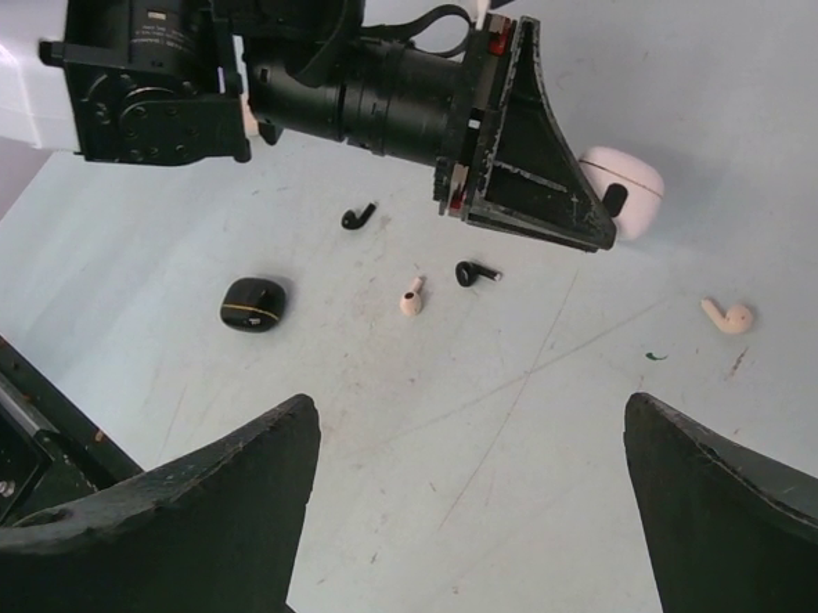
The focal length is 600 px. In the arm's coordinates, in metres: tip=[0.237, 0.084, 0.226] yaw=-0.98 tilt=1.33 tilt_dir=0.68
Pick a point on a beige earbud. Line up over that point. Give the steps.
Beige earbud: at (732, 321)
Where the gripper would land: (606, 517)
Gap right in the picture: about 0.085 m
Gap up in the picture: about 0.105 m
Picture right, in the arm's axes = (cos(yaw), sin(yaw)) = (cos(-0.98), sin(-0.98)) = (0.557, -0.830)
Picture up, in the arm's axes = (-sin(yaw), cos(yaw)) = (0.830, 0.557)
Move = gap right * picture right + gap up * picture up = 0.085 * (0.557, -0.830) + 0.105 * (0.830, 0.557) = (0.134, -0.012) m
New position = tip + move = (0.237, 0.084) + (0.134, -0.012) = (0.371, 0.072) m
Distance to move = sqrt(0.134^2 + (-0.012)^2) = 0.135 m
Lined up before the move (within 0.02 m)? 0.135 >= 0.02, so no
